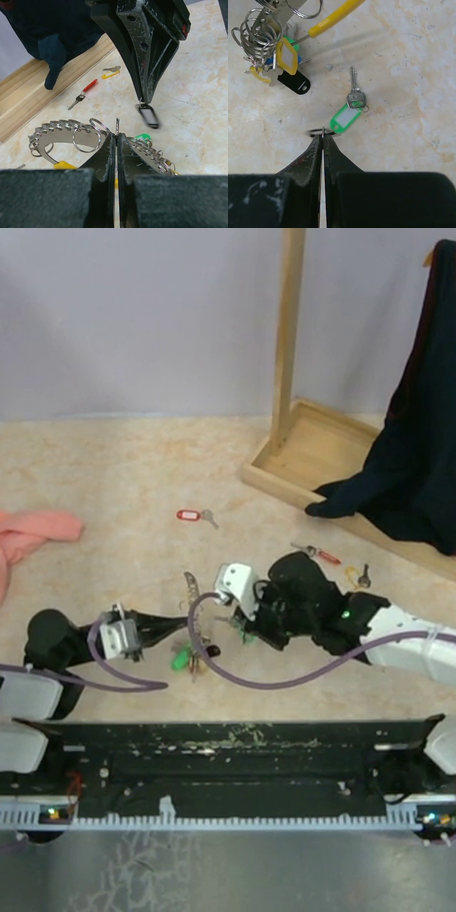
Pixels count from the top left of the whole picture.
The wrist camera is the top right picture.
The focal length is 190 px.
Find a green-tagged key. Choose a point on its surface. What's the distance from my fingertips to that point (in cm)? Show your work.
Where the fingertips would meet: at (324, 139), depth ≈ 14.9 cm
Green-tagged key: at (345, 119), depth ≈ 23.6 cm
Forward = object depth - fingertip depth = 23.6 - 14.9 = 8.7 cm
Right of the fingertips ≈ 2.3 cm
Down from the fingertips ≈ -1.3 cm
Distance = √(forward² + right² + down²) = √(8.7² + 2.3² + (-1.3)²) = 9.1 cm
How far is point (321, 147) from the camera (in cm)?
11.7
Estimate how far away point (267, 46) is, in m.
0.143
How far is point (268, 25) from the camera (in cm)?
12.8
